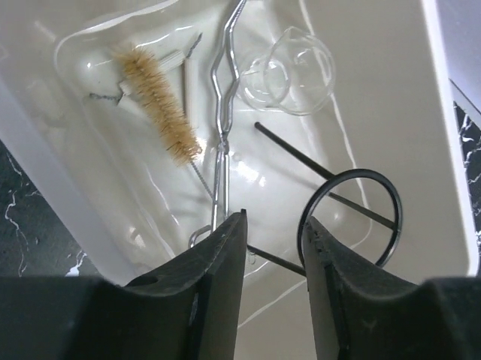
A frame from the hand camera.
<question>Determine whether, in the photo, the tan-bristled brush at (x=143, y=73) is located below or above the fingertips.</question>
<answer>Above.</answer>
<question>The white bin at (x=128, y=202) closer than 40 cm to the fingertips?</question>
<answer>Yes.</answer>
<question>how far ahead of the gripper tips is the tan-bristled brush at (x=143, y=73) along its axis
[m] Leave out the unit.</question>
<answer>0.127</answer>
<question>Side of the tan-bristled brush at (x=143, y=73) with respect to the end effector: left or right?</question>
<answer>left</answer>
